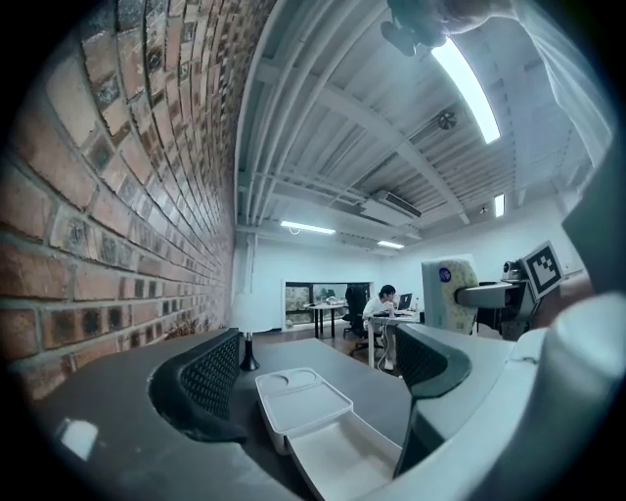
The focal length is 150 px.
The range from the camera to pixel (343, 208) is 2.9 m.
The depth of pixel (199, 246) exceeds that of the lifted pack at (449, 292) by 0.5 m.
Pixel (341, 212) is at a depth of 2.9 m.
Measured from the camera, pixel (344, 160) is 2.0 m away.
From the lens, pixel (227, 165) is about 1.1 m away.
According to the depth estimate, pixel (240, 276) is 3.6 m from the camera.
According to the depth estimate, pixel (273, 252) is 4.0 m from the camera.
